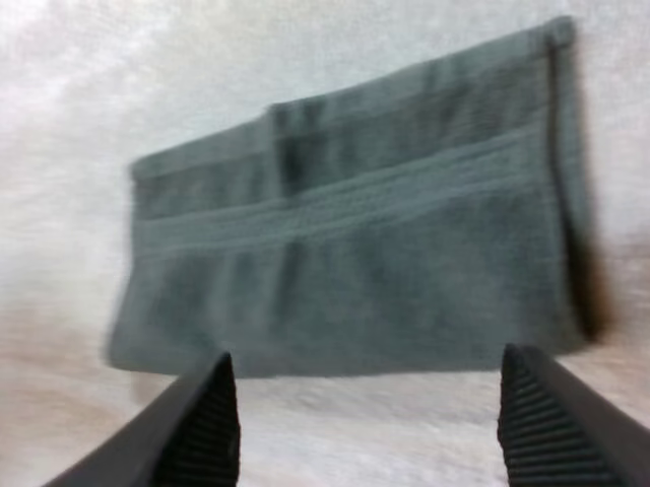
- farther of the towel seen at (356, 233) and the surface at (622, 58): The towel seen at (356, 233)
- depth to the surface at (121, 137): 44.8 centimeters
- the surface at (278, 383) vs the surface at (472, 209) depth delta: 6.1 centimeters
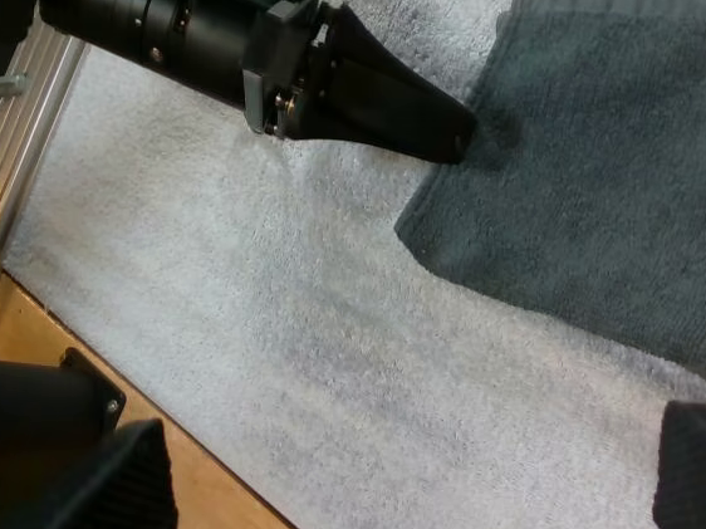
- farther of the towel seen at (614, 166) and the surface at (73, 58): The surface at (73, 58)
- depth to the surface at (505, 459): 33.9 centimeters
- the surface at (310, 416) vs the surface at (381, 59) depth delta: 10.7 centimeters
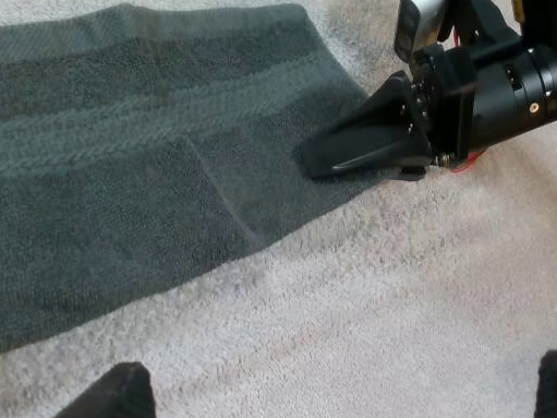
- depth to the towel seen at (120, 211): 32.2 centimeters
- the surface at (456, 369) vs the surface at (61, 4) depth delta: 7.8 centimeters
